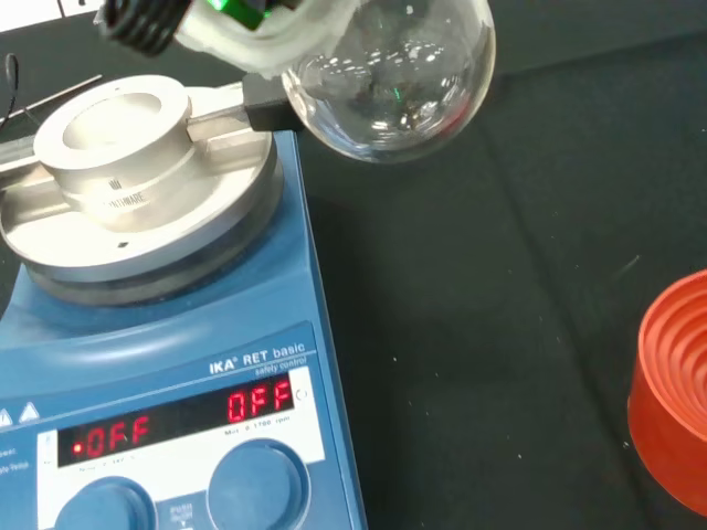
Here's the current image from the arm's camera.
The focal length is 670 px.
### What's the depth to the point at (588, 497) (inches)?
The depth is 11.0 inches.

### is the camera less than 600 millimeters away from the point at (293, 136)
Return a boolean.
True

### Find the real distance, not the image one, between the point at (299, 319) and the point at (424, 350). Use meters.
0.081 meters or so.

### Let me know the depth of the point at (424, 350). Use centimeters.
About 34.8 centimeters from the camera.

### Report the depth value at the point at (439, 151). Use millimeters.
Roughly 464 millimeters from the viewpoint.

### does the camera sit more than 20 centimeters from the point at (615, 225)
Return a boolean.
True

